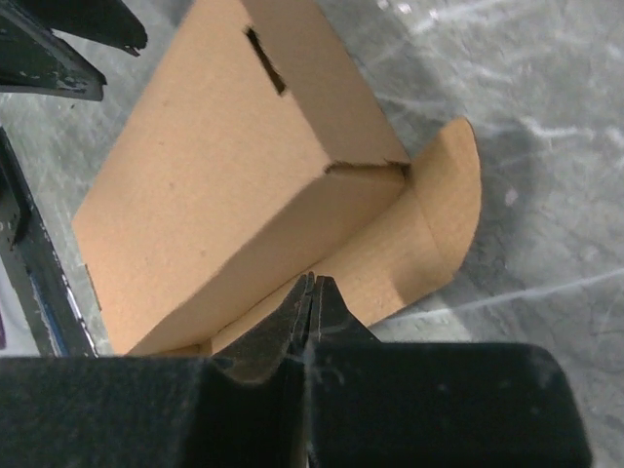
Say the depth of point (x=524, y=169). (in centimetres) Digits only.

14.1

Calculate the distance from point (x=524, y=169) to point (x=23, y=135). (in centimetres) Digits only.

48.0

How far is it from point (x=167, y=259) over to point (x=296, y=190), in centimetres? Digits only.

8.5

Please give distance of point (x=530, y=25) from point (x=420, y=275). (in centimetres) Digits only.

9.4

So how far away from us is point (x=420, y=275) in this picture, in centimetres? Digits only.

16.1

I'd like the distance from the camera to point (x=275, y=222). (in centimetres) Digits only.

14.9

